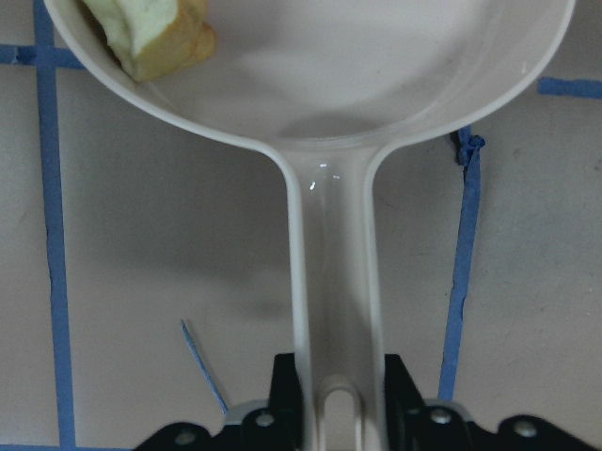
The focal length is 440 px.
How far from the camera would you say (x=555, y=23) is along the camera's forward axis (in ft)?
0.60

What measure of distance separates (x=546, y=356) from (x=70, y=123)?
1.035 ft

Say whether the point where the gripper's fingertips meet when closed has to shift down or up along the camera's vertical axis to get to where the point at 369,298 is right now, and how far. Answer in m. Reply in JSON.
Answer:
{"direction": "up", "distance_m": 0.032}

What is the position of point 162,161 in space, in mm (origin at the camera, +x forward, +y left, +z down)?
(243, 79, -37)

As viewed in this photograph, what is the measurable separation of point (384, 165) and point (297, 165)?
98 mm

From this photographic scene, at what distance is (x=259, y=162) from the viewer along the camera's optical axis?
0.803 feet

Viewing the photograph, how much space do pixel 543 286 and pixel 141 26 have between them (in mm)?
261

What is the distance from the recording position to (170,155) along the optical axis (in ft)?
0.80

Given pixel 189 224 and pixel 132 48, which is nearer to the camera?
pixel 132 48

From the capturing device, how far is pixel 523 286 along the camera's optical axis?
0.27m

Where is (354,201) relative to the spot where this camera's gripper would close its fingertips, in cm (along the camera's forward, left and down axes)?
(0.1, -0.6, -6.7)

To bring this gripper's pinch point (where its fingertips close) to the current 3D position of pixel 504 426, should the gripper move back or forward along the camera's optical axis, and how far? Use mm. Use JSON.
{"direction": "back", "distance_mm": 54}

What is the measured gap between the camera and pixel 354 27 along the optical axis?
0.22 metres

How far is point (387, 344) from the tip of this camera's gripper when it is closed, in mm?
116

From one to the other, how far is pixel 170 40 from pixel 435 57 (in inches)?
5.09

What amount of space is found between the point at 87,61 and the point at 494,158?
21.1 cm

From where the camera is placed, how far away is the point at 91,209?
0.25 meters

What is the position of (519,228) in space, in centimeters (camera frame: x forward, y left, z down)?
(25.8, -12.8, 0.1)

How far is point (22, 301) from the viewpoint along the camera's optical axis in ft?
0.84

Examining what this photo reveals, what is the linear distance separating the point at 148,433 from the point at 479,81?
27.8 centimetres

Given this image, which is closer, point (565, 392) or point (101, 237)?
point (101, 237)

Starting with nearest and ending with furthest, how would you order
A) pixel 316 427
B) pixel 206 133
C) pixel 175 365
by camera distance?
pixel 316 427 → pixel 206 133 → pixel 175 365

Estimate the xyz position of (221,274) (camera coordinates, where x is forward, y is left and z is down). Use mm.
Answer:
(256, 48, 28)

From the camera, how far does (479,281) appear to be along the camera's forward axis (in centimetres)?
26.4

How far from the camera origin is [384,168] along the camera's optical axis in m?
0.25

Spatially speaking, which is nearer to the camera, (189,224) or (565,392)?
(189,224)

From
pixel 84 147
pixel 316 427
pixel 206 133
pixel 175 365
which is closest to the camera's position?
pixel 316 427
